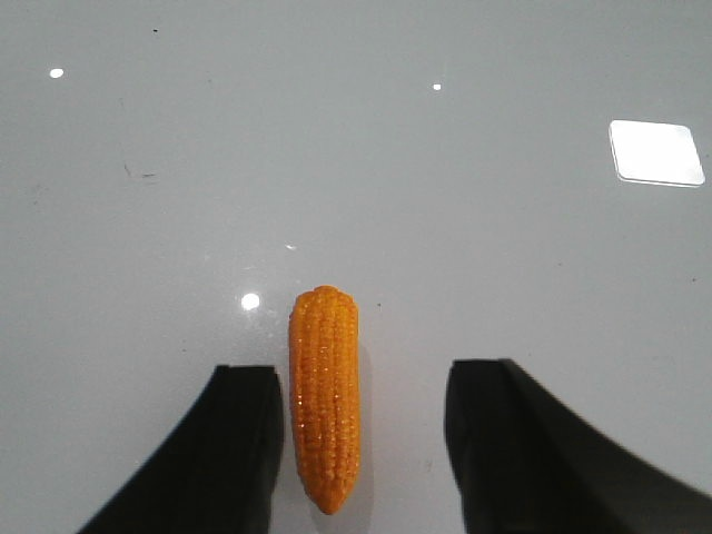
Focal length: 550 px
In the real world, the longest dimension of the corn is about 0.136 metres.
